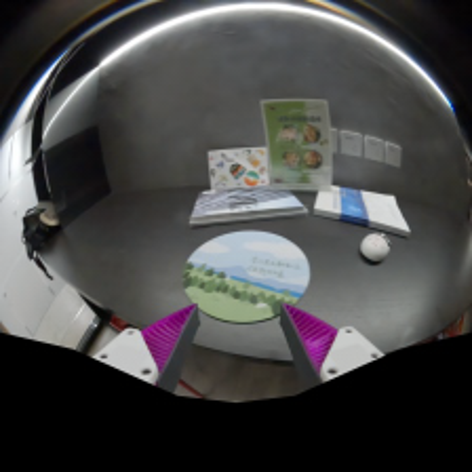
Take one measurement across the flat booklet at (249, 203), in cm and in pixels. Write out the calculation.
Real size ≈ 31.0 cm
Opposite edges: (193, 209), (298, 198)
Size in pixels = √((298 − 193)² + (209 − 198)²) = 106 px
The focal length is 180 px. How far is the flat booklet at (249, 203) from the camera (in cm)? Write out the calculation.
Depth = focal length × real size / size in pixels = 180 × 31.0 / 106 = 52.6 cm
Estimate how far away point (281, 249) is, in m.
0.343
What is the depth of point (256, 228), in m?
0.425
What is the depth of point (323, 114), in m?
0.425
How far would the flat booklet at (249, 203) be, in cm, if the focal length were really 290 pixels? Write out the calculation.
Depth = focal length × real size / size in pixels = 290 × 31.0 / 106 = 84.8 cm
